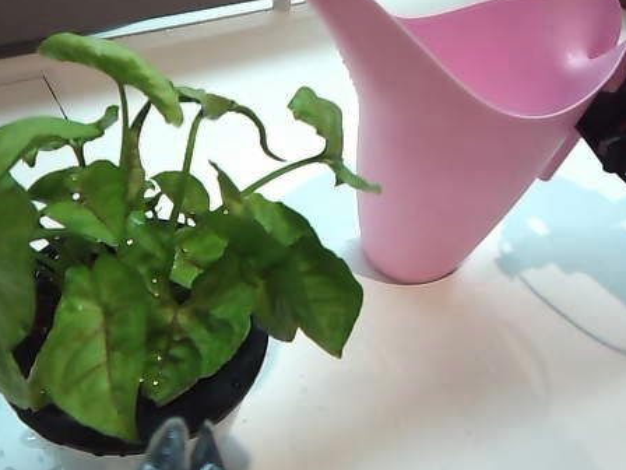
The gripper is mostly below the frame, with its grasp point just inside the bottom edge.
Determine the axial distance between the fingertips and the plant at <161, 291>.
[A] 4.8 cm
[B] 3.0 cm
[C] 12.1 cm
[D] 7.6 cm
C
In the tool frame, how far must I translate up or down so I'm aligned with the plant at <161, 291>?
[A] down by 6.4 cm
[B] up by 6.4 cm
A
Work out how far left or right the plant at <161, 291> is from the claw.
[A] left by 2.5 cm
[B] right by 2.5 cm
A
